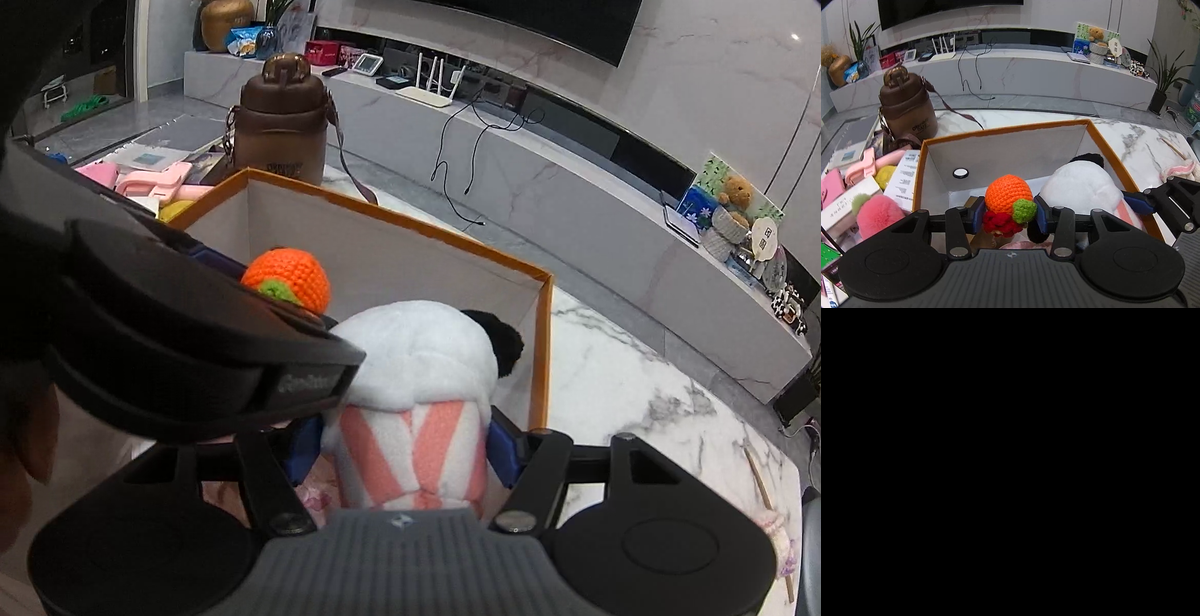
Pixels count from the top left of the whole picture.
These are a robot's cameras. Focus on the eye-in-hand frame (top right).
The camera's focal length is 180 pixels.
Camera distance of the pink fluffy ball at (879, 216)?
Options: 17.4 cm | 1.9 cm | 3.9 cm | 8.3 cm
17.4 cm
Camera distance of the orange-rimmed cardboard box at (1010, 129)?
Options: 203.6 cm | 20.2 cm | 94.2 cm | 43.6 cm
20.2 cm
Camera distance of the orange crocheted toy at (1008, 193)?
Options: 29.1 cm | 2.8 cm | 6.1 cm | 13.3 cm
13.3 cm
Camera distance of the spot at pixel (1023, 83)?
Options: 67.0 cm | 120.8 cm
120.8 cm
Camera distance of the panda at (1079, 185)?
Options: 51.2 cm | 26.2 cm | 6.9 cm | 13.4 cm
13.4 cm
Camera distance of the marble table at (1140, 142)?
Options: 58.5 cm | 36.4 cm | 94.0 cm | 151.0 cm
36.4 cm
